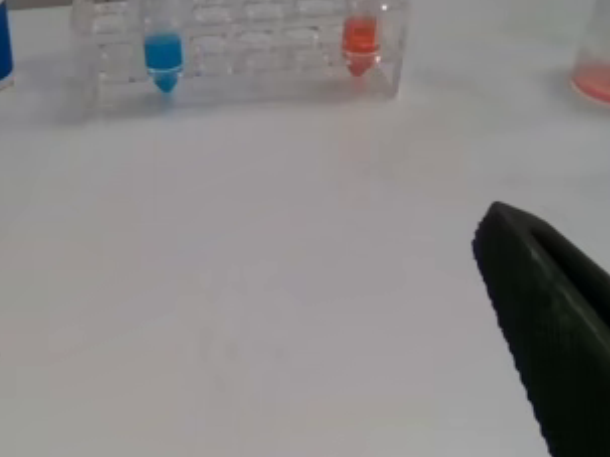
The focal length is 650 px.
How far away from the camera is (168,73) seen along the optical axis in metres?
0.468

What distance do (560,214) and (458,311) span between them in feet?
0.352

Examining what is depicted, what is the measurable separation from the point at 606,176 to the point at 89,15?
1.162 ft

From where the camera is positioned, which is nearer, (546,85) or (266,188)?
(266,188)

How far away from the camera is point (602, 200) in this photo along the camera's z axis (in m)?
0.423

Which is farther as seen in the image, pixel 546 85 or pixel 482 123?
pixel 546 85

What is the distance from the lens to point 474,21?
2.045ft

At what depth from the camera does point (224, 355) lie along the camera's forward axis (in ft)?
1.008

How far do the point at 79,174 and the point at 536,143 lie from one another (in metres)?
0.302

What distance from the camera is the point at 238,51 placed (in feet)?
1.548

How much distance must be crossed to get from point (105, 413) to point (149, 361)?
3.4 cm

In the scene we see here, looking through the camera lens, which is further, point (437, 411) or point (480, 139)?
point (480, 139)

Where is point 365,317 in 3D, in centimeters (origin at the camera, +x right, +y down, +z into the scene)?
(2.8, 4.4, 33.4)

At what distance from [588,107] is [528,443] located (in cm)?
30.0

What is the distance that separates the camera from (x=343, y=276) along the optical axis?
35.5 centimetres

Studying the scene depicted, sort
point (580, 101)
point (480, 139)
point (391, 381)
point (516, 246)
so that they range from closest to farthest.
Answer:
point (516, 246)
point (391, 381)
point (480, 139)
point (580, 101)

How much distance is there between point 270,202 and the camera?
401 mm

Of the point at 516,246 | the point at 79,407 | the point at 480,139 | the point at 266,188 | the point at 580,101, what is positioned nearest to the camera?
the point at 516,246

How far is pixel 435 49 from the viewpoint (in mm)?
577

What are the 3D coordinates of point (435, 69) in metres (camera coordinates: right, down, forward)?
(0.099, -0.125, 0.549)

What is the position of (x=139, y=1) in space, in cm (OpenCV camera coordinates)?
(-11.8, -16.4, 45.7)

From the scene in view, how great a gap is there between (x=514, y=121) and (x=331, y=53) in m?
0.134

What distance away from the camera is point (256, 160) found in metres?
0.436
